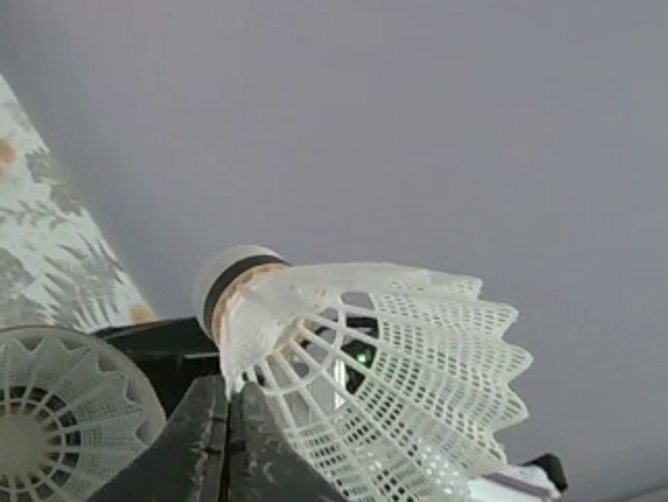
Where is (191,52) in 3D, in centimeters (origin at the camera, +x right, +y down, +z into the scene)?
(-15.8, -21.9, 89.3)

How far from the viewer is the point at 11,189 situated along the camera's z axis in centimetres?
81.4

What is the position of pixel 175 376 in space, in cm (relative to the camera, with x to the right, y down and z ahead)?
(-9.0, 7.1, 44.7)

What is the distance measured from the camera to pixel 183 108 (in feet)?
2.990

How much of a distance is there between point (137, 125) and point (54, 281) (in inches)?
8.85

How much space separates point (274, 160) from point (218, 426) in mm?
798

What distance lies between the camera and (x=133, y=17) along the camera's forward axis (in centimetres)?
90.0

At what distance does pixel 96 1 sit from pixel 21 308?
37.6 centimetres

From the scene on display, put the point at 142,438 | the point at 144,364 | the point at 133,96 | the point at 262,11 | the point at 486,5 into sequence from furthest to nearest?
the point at 133,96
the point at 262,11
the point at 486,5
the point at 144,364
the point at 142,438

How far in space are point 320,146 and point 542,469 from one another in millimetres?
397

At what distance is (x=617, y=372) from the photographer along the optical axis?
863 millimetres

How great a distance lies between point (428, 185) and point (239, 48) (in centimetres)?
25.0

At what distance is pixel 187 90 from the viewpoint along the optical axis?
0.904 meters

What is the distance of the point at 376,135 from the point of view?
33.92 inches

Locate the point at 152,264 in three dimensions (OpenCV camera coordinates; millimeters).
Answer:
(-217, 16, 949)

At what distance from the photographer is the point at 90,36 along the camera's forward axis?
36.23 inches

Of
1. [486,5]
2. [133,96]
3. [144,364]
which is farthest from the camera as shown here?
[133,96]

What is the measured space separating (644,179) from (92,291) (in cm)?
56.4

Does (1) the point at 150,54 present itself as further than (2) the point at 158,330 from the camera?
Yes

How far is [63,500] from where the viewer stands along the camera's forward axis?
0.730 ft

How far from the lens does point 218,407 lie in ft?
0.394

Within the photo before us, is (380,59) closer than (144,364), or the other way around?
(144,364)

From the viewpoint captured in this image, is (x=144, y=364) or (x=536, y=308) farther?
(x=536, y=308)
